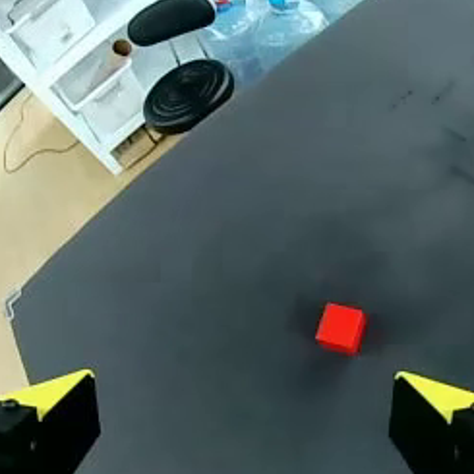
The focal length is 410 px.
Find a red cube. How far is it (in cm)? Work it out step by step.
Location: (341, 327)
Edge pixels: (335, 351), (346, 306)
Apparent size = √((346 - 335)² + (351 - 306)²) = 46 px
True size ≈ 3.6 cm
Distance from the camera = focal length × true size / apparent size = 410 × 3.6 / 46 = 32.1 cm
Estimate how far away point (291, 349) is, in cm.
33.6
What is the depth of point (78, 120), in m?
1.472
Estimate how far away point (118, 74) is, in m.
1.435
